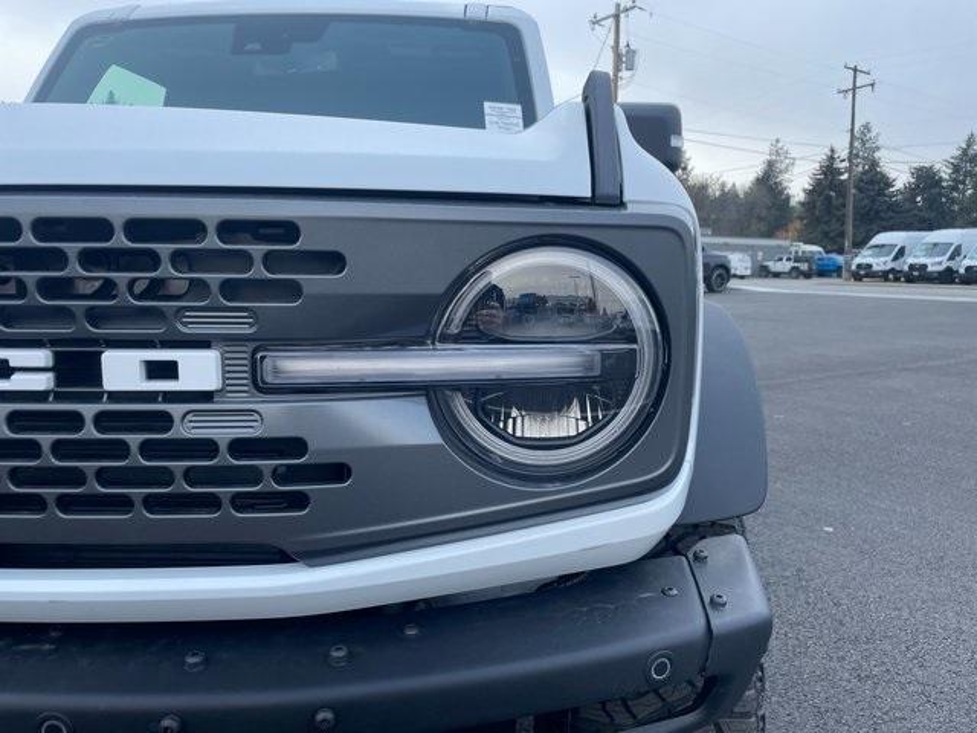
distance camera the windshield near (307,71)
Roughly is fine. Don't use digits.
four hundred thirteen centimetres
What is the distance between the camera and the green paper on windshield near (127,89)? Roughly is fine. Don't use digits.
three hundred seventy-three centimetres
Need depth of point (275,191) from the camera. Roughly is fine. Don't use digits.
two hundred thirty-four centimetres
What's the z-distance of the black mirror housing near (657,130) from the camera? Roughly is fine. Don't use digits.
three hundred fourteen centimetres
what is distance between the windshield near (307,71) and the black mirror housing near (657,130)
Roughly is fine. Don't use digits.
one hundred forty centimetres
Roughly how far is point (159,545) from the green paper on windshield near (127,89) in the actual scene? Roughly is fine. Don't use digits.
one hundred seventy-seven centimetres
